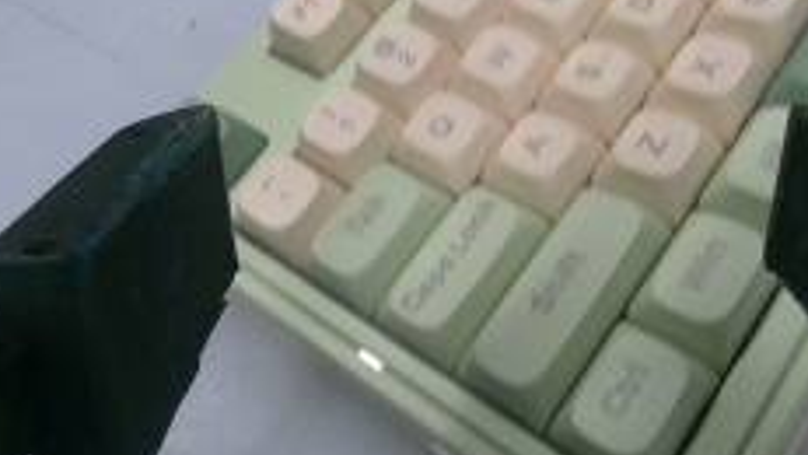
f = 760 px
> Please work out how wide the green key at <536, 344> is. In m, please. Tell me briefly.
To fit around the green key at <536, 344>, the fingers should spread 0.016 m.
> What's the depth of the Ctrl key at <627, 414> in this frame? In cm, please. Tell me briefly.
From where the picture was taken, the Ctrl key at <627, 414> is about 11.1 cm away.
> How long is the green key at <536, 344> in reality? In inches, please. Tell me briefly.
Along its longest axis, the green key at <536, 344> measures 1.5 in.
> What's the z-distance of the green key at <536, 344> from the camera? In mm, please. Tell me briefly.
The z-distance from the camera to the green key at <536, 344> is 119 mm.
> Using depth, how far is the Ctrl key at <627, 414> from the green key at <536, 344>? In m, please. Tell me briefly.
The Ctrl key at <627, 414> and the green key at <536, 344> are 0.017 m apart.
